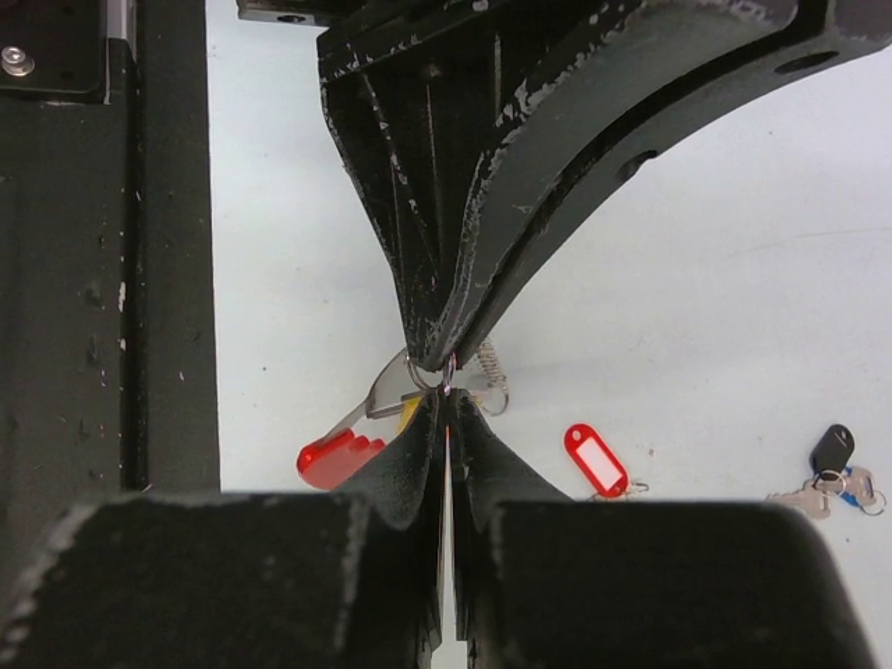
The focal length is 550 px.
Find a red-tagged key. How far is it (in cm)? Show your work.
Pixel: (590, 452)
Edges: (572, 428), (622, 493)
Size in the image = √((622 − 572)² + (493 − 428)²) = 82 px
Real size ≈ 4.8 cm
Distance = focal length × real size / size in the image = 550 × 4.8 / 82 = 32.2 cm
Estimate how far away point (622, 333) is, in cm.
35.1
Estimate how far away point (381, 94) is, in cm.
11.6
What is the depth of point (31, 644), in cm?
2.9
